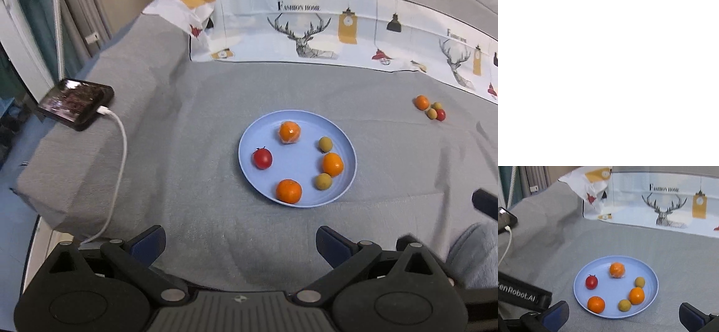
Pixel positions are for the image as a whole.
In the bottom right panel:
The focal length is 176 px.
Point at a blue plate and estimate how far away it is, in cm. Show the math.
Location: (650, 277)
Edges: (573, 289), (658, 284)
Size in the image = sqrt((658 - 573)^2 + (289 - 284)^2) = 85 px
Physical size: about 19.2 cm
Distance = focal length * physical size / size in the image = 176 * 19.2 / 85 = 39.8 cm
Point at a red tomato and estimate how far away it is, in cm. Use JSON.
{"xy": [591, 282], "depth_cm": 40.0}
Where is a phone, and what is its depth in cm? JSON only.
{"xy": [499, 219], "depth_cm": 36.7}
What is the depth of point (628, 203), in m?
0.74
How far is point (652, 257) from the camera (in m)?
0.50
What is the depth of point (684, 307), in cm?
11.6
